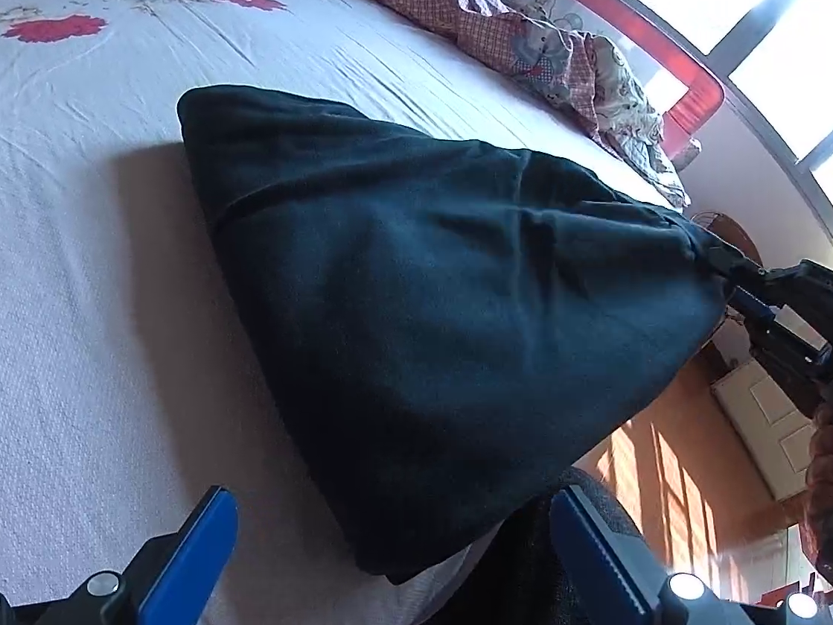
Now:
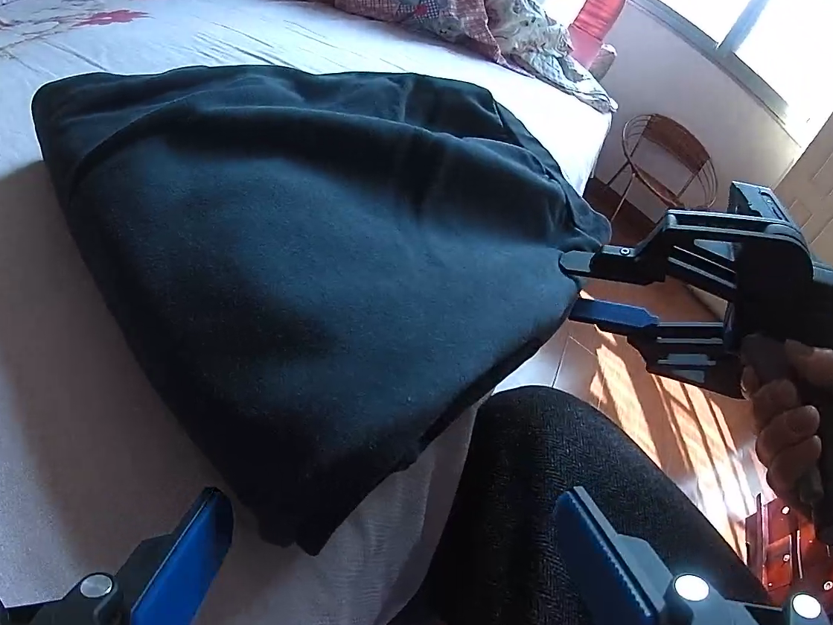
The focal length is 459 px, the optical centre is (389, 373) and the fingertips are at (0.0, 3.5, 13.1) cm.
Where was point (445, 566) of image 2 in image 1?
[474, 600]
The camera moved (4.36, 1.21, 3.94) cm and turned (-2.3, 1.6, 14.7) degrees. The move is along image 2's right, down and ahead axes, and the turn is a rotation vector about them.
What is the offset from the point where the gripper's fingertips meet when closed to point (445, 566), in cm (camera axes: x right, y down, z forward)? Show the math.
Same point in image 1: (474, 600)
Lens distortion: too large to triangulate
Depth by eye ~ 21.7 cm
Right of the camera ~ 2.8 cm
Down from the camera ~ 9.8 cm
From the fingertips = (right, down, depth) - fingertips = (2.8, 9.8, 21.7) - (0.0, 3.5, 13.1) = (2.8, 6.3, 8.6) cm
Between the fingers? no
